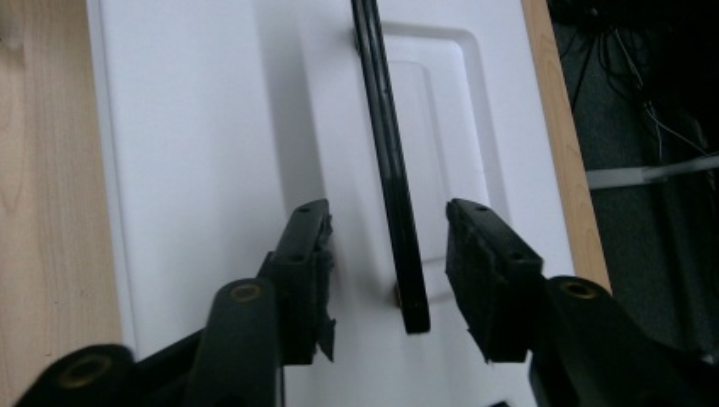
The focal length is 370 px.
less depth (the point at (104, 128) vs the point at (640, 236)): The point at (104, 128).
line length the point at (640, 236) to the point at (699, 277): 39.5 cm.
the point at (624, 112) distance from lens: 147.1 cm.
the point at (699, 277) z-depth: 153.1 cm.
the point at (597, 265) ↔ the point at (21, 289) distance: 47.6 cm.
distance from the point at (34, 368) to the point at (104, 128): 14.5 cm.
